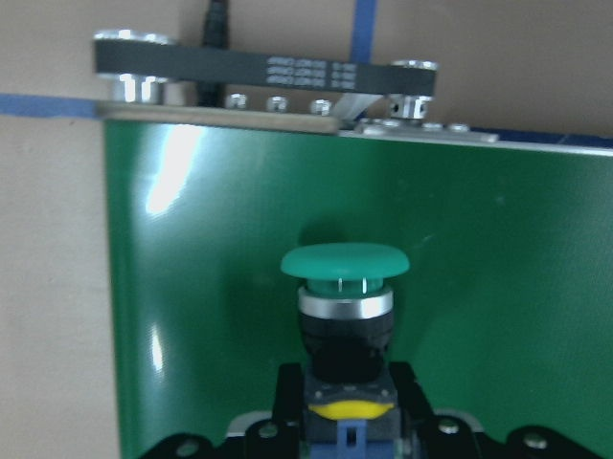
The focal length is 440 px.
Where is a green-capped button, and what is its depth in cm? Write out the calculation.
Position in the image: (341, 268)
Endpoints: (282, 269), (406, 269)
Span in pixels = 406 - 282 = 124 px
Real span ≈ 4.0 cm
Depth = focal length * real span / span in pixels = 440 * 4.0 / 124 = 14.2 cm
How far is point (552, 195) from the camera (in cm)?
15.7
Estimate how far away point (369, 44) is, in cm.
20.6
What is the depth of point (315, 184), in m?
0.151
